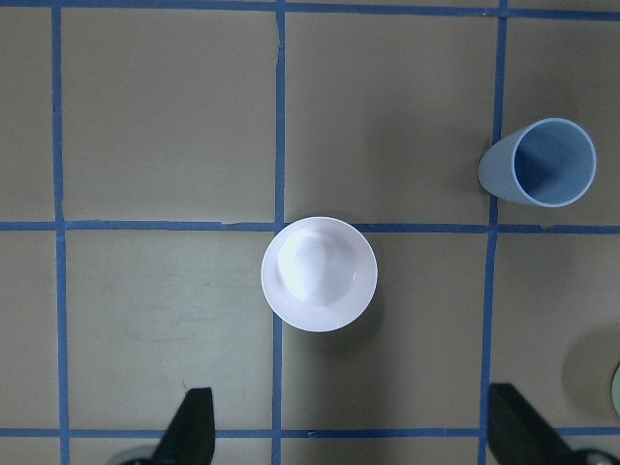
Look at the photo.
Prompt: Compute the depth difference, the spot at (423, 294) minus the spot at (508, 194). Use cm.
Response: around 7.1 centimetres

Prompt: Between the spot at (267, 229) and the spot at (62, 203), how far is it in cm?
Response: around 22.4 centimetres

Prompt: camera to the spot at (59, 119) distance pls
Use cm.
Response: around 48.2 centimetres

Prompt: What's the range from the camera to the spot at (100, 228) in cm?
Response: around 49.5 centimetres

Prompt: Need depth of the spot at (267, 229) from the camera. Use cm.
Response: around 50.1 centimetres

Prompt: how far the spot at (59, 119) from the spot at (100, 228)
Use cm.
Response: around 12.2 centimetres

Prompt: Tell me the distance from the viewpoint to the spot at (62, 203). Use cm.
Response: around 49.2 centimetres

